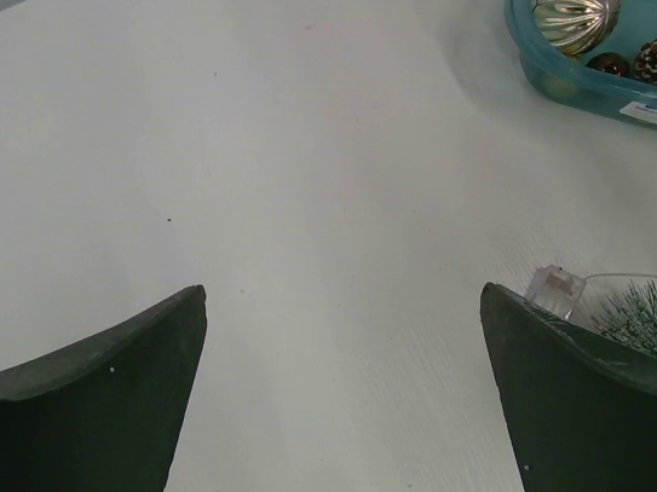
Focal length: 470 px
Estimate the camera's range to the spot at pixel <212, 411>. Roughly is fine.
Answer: I'd say 0.41 metres.
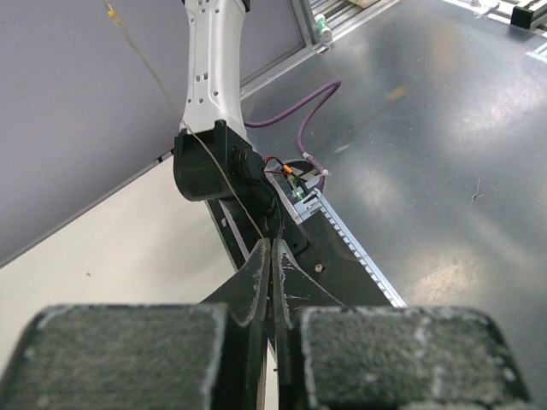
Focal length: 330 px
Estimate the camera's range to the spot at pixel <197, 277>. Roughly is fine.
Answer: I'd say 0.45 metres.
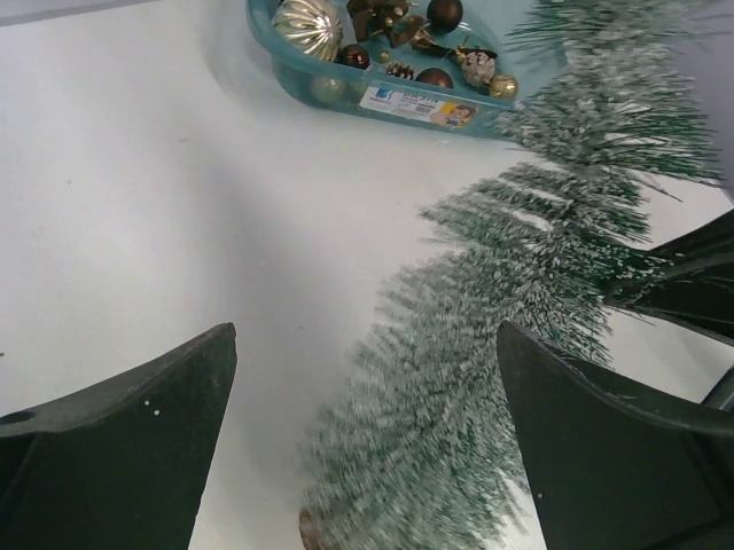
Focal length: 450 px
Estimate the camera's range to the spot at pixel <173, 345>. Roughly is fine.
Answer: I'd say 0.38 metres.
